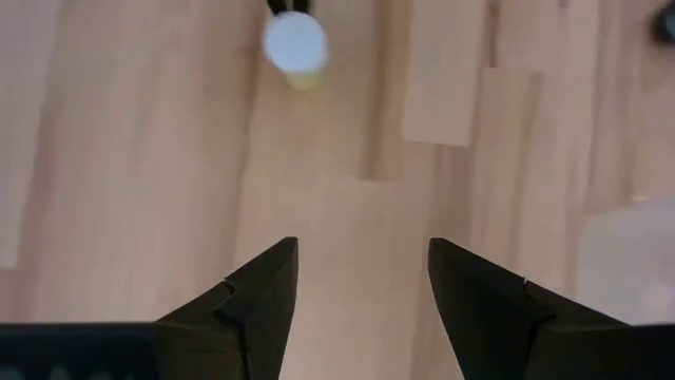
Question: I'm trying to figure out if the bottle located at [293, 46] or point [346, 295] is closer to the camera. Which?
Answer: The bottle located at [293, 46], by the look of it.

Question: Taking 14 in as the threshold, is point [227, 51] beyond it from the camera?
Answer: No.

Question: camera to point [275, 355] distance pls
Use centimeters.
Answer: Point [275, 355] sits about 8.2 cm away.

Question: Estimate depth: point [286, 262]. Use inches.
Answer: Estimated at 3.4 in.

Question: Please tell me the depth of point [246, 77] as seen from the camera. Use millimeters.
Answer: The camera is 212 mm from point [246, 77].

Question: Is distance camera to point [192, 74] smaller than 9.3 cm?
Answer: No.

